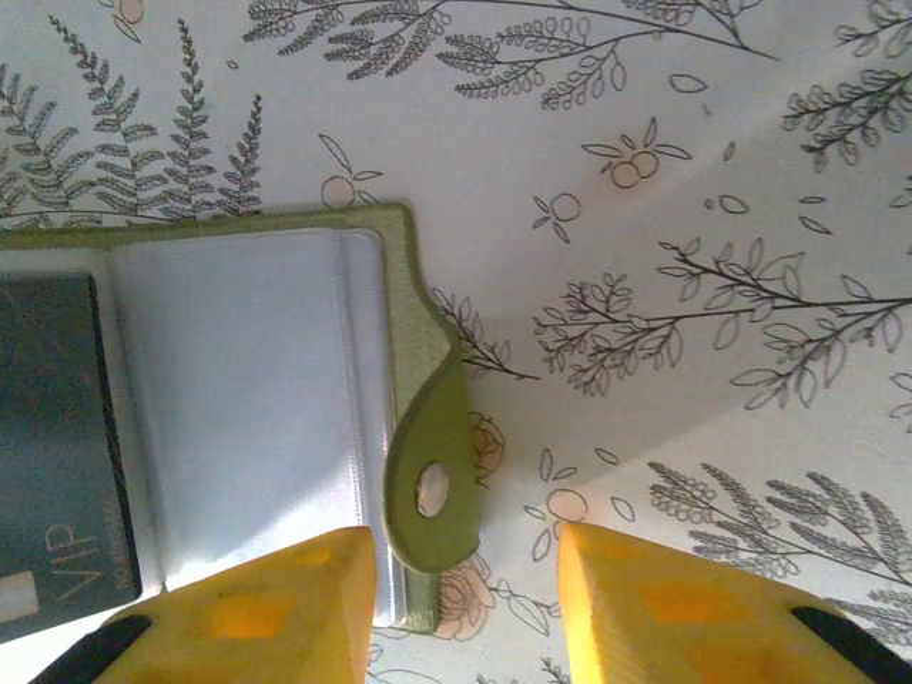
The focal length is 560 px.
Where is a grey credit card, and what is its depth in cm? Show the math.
Location: (67, 552)
Opposite edges: (70, 274), (70, 620)
Span in the image = 620 - 274 = 346 px
Physical span: about 8.5 cm
Distance from the camera = focal length * physical span / span in the image = 560 * 8.5 / 346 = 13.8 cm
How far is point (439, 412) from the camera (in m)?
0.114
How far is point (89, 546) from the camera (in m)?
0.137
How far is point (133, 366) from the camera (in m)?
0.143
